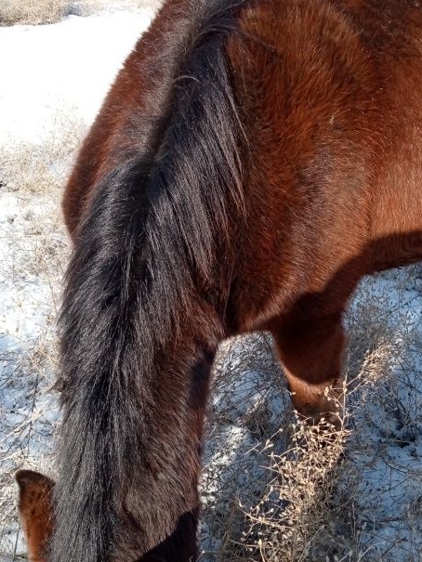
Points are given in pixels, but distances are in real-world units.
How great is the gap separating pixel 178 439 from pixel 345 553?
1.12 metres

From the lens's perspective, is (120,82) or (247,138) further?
(120,82)

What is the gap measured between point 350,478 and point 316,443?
0.44 metres

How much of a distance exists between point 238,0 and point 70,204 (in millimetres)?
921

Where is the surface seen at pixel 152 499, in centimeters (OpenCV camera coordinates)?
(-14, 54, 144)

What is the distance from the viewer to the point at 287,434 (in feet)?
9.01

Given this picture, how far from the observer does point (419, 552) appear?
219cm

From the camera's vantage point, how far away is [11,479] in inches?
100

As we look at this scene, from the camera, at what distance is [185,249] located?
1608mm

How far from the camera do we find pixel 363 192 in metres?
1.98

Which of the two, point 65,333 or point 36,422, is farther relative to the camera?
point 36,422

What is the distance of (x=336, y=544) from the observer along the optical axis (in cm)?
213

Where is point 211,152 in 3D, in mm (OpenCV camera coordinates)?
(4, -364, 1665)

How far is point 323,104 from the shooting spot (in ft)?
6.11

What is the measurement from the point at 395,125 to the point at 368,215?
1.06 ft

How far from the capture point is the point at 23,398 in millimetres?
3061

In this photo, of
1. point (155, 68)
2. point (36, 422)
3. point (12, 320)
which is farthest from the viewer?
point (12, 320)

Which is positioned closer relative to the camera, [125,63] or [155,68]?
[155,68]

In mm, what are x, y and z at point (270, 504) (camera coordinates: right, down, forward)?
(251, 949, 2429)

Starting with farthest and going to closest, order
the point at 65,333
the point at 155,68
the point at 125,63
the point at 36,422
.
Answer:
the point at 36,422
the point at 125,63
the point at 155,68
the point at 65,333

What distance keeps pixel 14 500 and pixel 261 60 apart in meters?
1.99

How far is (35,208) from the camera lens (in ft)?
15.6

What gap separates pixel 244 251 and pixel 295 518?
104 centimetres
